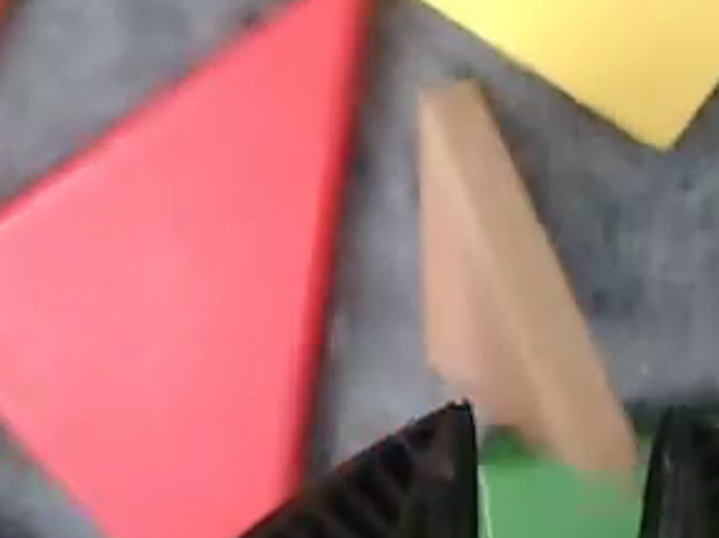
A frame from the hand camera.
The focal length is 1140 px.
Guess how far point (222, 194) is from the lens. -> 13.0 centimeters
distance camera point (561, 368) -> 12.6 centimeters
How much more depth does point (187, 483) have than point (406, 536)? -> 3.9 centimeters
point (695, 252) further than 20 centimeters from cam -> no
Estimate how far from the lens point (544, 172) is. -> 13.0 centimeters
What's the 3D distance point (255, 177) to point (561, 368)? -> 4.0 centimeters
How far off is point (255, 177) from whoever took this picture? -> 12.9 centimeters
